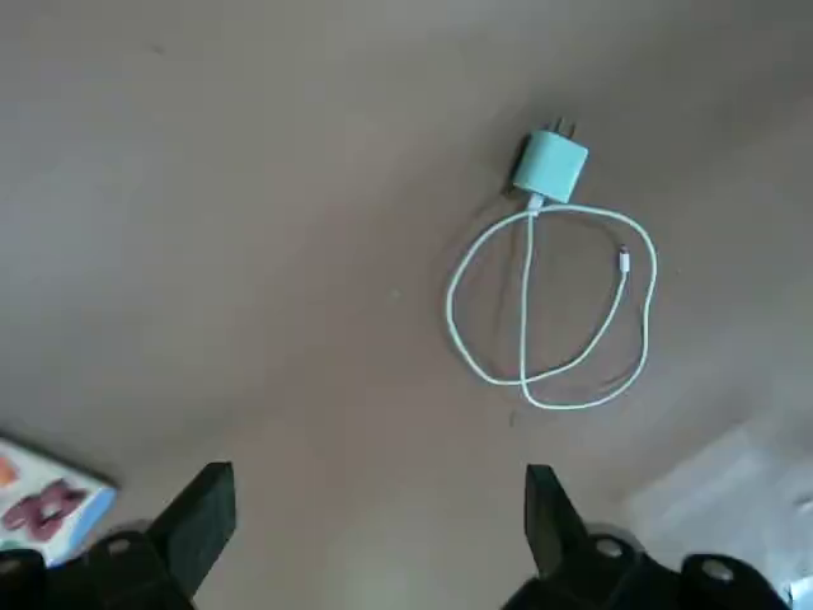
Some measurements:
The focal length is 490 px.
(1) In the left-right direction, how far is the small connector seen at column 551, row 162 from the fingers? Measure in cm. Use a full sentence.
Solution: The left/right displacement of the small connector seen at column 551, row 162 relative to the tool tip is 10.9cm right.
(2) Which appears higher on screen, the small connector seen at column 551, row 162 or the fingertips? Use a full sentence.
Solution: In the image, the small connector seen at column 551, row 162 appears higher than the fingertips.
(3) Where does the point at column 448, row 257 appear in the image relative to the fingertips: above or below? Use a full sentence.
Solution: The point at column 448, row 257 appears above the fingertips in the image.
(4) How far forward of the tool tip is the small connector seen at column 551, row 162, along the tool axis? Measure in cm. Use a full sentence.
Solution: The along-axis distance from the fingertips to the small connector seen at column 551, row 162 works out to 22.5cm.
